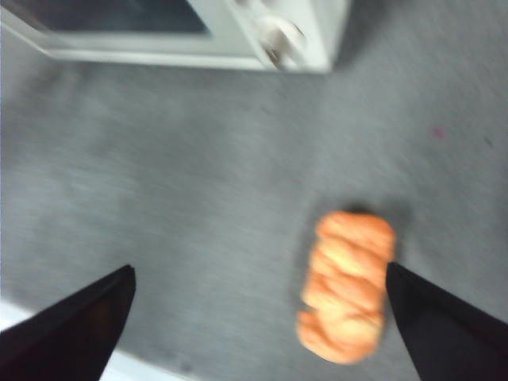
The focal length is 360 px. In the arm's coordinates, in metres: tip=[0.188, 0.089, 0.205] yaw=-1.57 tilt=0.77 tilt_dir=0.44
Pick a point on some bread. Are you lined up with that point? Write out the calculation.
Bread: at (348, 285)
Where the gripper would land if it went straight down: (338, 291)
Gap right in the picture ≈ 0.007 m
Gap up in the picture ≈ 0.004 m
Picture right, in the arm's axes = (cos(yaw), sin(yaw)) = (cos(-1.57), sin(-1.57)) = (0.001, -1.000)
Picture up, in the arm's axes = (-sin(yaw), cos(yaw)) = (1.000, 0.001)
Move = gap right × picture right + gap up × picture up = 0.007 × (0.001, -1.000) + 0.004 × (1.000, 0.001) = (0.004, -0.007) m
Target = tip + move = (0.188, 0.089) + (0.004, -0.007) = (0.192, 0.082) m
Length of the move = √(0.004² + (-0.007)²) = 0.008 m
Lined up (within 0.02 m)? 0.008 < 0.02, so yes
